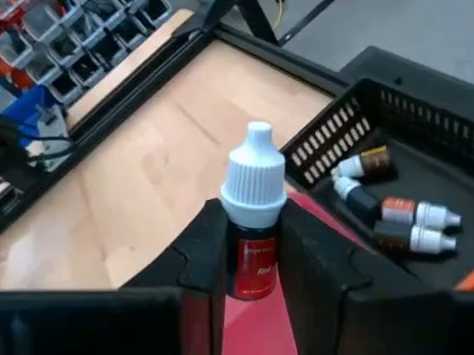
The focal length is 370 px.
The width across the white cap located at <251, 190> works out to 1.4 cm.
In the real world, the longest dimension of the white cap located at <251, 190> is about 2.6 cm.
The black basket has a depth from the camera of 25.6 cm.
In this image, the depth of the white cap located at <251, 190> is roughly 9.1 cm.
